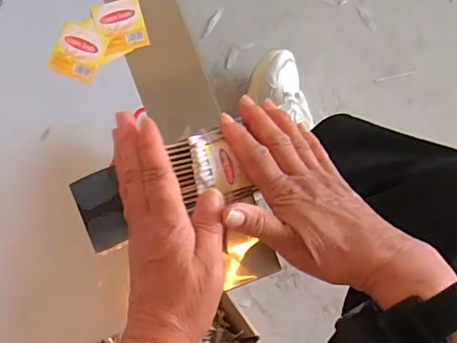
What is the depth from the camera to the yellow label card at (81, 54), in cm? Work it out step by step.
Edges: (91, 19), (66, 76)
Real size across the line of sight ~ 5.0 cm
Size in the image = sqrt((91 - 66)**2 + (76 - 19)**2) = 62 px
Focal length ~ 460 px
Distance from the camera = focal length * real size / size in the image = 460 * 5.0 / 62 = 37.1 cm
